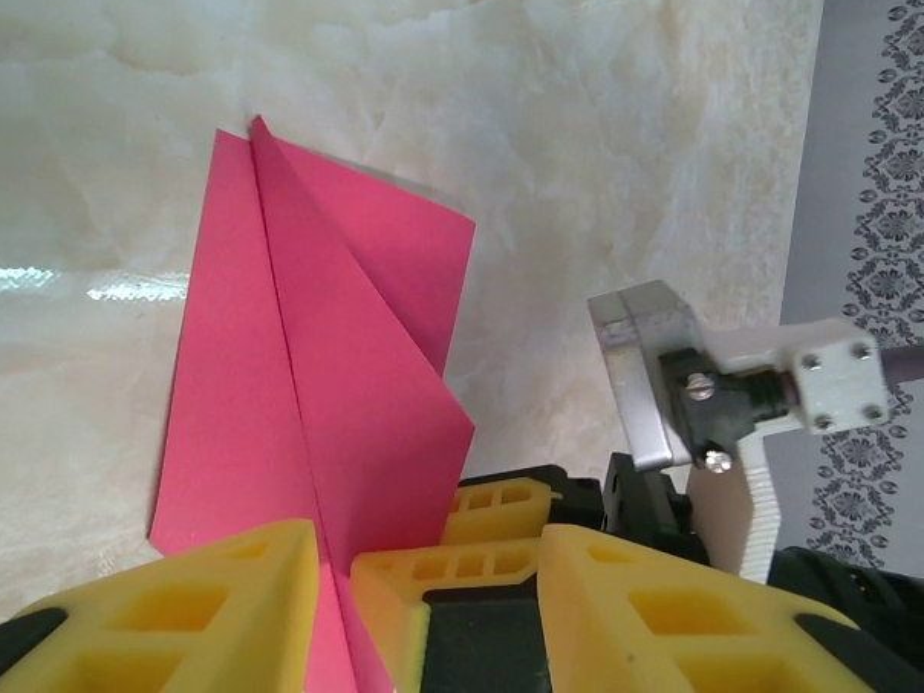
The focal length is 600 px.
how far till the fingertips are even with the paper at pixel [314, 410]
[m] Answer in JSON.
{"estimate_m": 0.075}
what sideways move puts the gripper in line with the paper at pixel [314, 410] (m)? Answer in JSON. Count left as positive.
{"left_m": 0.033}
